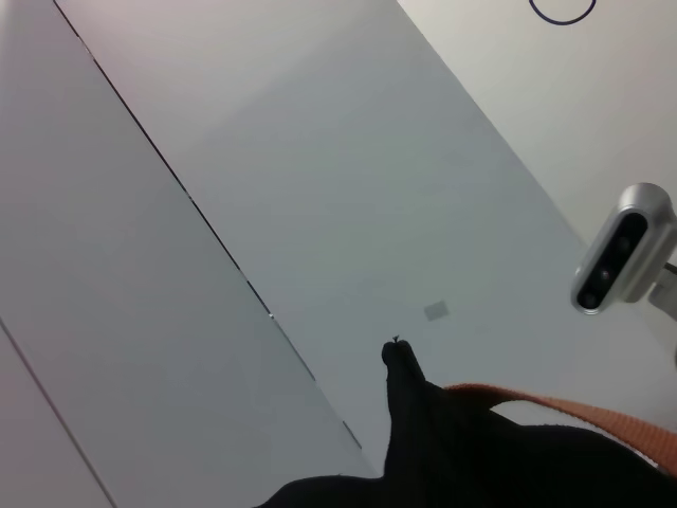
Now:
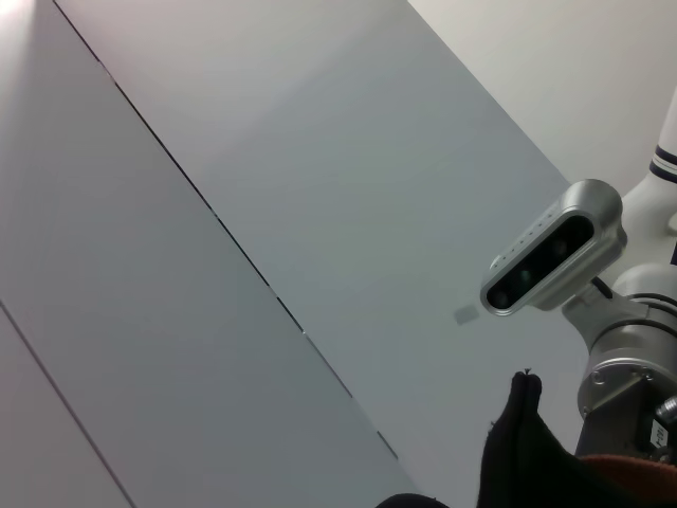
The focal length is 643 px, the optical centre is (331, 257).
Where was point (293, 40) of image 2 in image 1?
[279, 29]
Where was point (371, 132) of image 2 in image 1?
[353, 127]
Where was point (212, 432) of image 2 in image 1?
[182, 416]
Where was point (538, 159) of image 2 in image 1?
[514, 163]
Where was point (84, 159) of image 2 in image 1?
[61, 135]
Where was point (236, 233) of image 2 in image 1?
[212, 219]
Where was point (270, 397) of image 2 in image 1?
[240, 384]
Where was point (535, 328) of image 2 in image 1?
[502, 327]
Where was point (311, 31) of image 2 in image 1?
[298, 21]
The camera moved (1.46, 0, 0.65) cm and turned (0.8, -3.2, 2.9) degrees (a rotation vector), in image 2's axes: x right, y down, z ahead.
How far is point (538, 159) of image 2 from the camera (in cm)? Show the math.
In image 1: (514, 163)
Lens distortion: small
With the camera's turn undone = (514, 163) rotated by (-0.8, 3.2, -2.9) degrees = (548, 160)
Disparity in x = 548 - 538 = 10 px
Pixels from centre = 548 - 331 = 217 px
Depth = (focal length * move right - pixels from centre * move ahead) / disparity = (643 * 1.46 - 217 * 0.65) / 10 = (938.78 - 141.05) / 10 = 797.73 / 10 = 79.8 cm
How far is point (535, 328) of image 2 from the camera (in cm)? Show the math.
In image 1: (502, 327)
Lens distortion: small
With the camera's turn undone = (502, 327) rotated by (-0.8, 3.2, -2.9) degrees = (545, 328)
Disparity in x = 545 - 535 = 10 px
Pixels from centre = 545 - 331 = 214 px
Depth = (focal length * move right - pixels from centre * move ahead) / disparity = (643 * 1.46 - 214 * 0.65) / 10 = (938.78 - 139.1) / 10 = 799.68 / 10 = 80.0 cm
